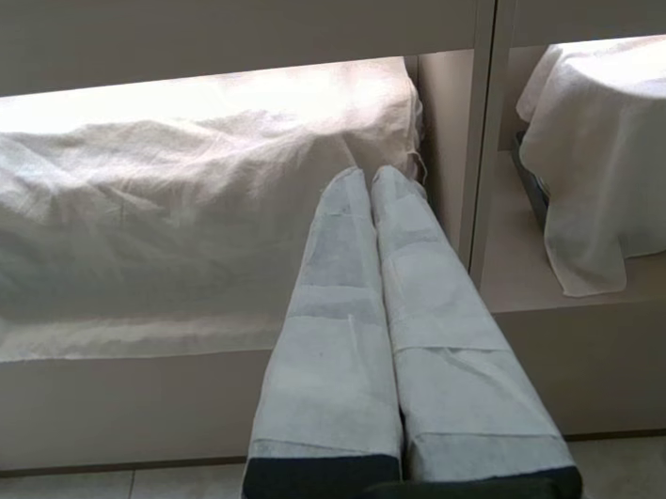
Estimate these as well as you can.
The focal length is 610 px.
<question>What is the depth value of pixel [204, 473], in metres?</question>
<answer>That's 1.130m.</answer>
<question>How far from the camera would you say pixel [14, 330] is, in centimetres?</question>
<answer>That's 86.6cm.</answer>
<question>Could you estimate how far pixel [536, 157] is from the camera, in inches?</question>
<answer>Roughly 34.0in.</answer>
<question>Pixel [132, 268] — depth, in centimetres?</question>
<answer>Close to 84.2cm.</answer>
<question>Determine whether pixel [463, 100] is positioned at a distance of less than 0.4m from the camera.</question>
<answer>no</answer>
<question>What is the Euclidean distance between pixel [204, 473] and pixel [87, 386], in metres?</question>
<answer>0.314m or so.</answer>
